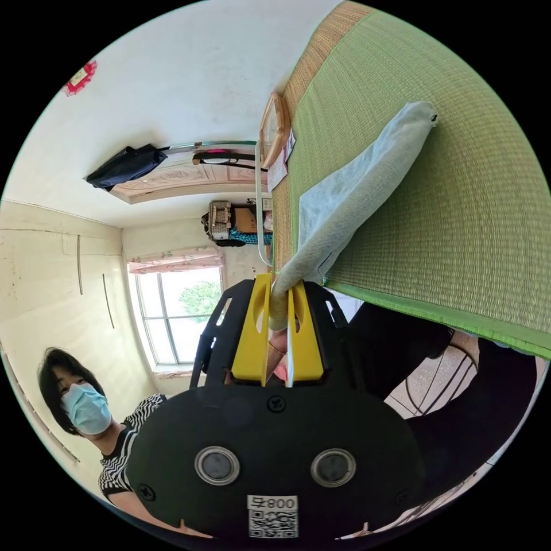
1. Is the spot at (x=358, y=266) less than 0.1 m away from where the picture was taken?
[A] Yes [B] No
B
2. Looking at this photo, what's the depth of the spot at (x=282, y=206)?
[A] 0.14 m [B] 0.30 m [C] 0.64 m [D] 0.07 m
C
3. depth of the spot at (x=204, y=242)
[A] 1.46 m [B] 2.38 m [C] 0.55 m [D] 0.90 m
B
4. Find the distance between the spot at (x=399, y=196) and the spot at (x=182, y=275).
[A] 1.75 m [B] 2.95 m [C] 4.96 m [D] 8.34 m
B
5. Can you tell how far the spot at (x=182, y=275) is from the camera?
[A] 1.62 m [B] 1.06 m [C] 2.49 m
C
